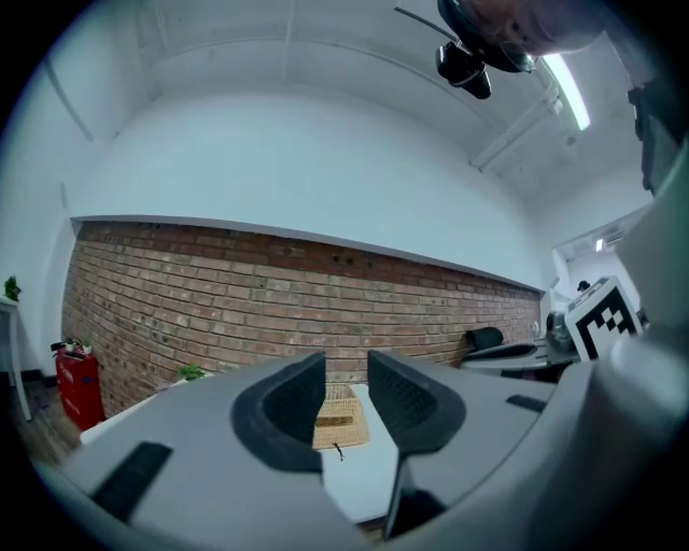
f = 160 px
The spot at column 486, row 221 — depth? 42.3 in.
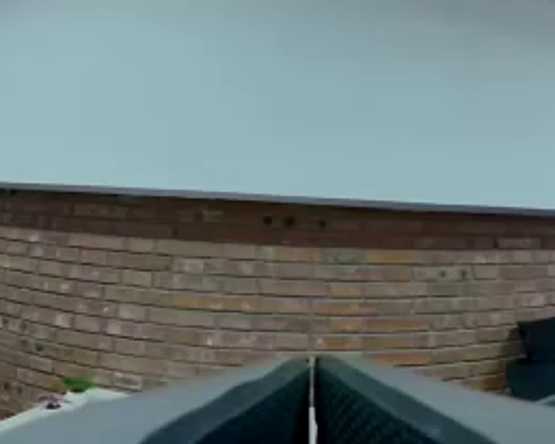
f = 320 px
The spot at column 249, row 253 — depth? 43.3 in.
